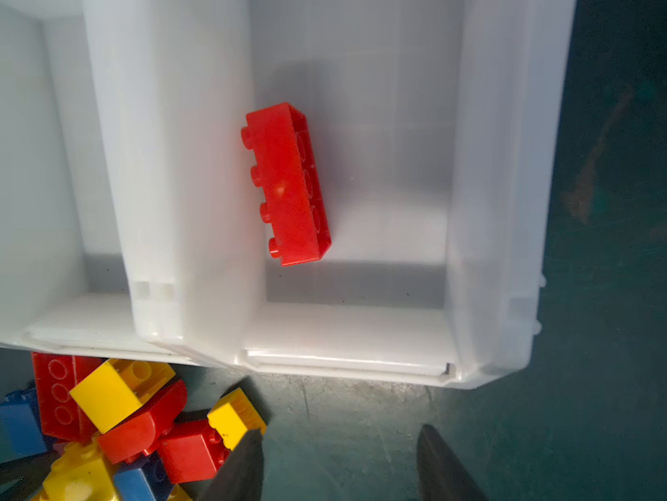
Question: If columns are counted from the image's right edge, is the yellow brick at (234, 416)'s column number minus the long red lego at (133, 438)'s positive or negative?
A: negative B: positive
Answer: A

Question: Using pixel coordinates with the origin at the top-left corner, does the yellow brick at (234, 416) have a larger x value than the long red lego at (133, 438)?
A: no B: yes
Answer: B

